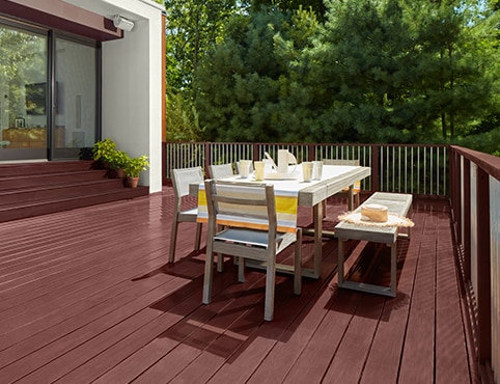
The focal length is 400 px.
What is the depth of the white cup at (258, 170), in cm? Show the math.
Edge pixels: (259, 160), (259, 180)
True span ≈ 15.1 cm
Span in the image = 180 − 160 = 20 px
Depth = focal length × true span ÷ span in the image = 400 × 15.1 ÷ 20 = 302.0 cm
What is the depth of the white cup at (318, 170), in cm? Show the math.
Edge pixels: (317, 160), (317, 180)
True span ≈ 15.4 cm
Span in the image = 180 − 160 = 20 px
Depth = focal length × true span ÷ span in the image = 400 × 15.4 ÷ 20 = 308.0 cm
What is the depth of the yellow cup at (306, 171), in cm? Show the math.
Edge pixels: (307, 161), (307, 182)
True span ≈ 15.3 cm
Span in the image = 182 − 161 = 21 px
Depth = focal length × true span ÷ span in the image = 400 × 15.3 ÷ 21 = 291.4 cm
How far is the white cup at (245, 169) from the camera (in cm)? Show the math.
Edge pixels: (244, 159), (244, 178)
True span ≈ 15.4 cm
Span in the image = 178 − 159 = 19 px
Depth = focal length × true span ÷ span in the image = 400 × 15.4 ÷ 19 = 324.2 cm
